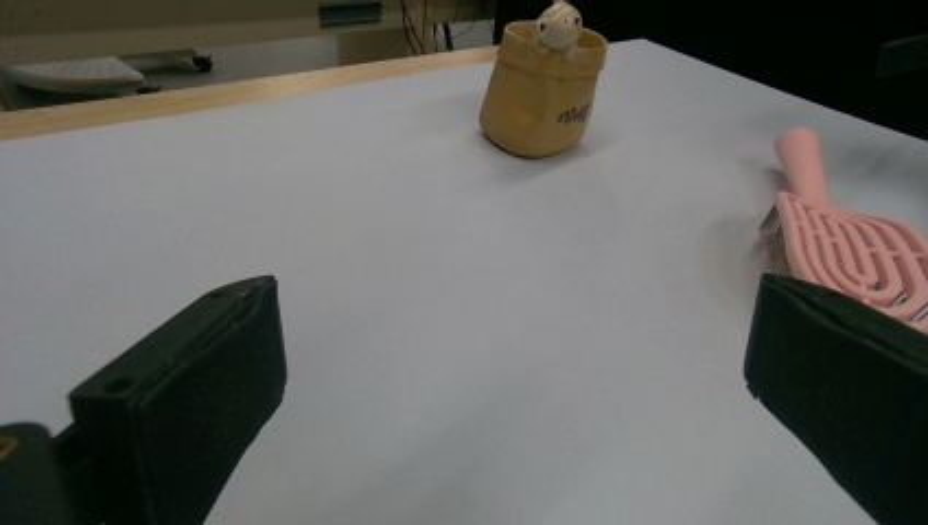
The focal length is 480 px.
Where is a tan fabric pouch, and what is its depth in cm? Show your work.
Location: (537, 108)
Opposite edges: (491, 74), (592, 103)
Apparent size = sqrt((592 - 491)^2 + (103 - 74)^2) = 105 px
True size ≈ 7.5 cm
Depth = focal length * true size / apparent size = 480 * 7.5 / 105 = 34.3 cm
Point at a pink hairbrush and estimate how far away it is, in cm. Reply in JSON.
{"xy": [854, 252], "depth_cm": 24.5}
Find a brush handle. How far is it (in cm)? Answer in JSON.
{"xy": [797, 147], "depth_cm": 34.8}
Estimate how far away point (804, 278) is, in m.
0.228
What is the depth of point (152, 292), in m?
0.212
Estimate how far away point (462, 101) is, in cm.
42.0
